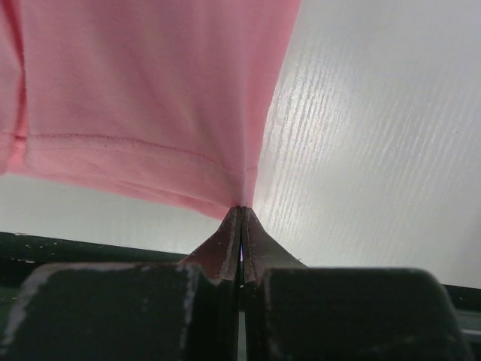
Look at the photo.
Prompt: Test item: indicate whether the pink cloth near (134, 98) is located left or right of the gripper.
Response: Left

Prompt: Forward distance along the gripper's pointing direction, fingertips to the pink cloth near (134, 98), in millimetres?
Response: 33 millimetres

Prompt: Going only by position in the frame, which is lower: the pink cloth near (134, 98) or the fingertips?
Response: The fingertips

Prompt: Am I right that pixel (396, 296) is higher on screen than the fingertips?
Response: No

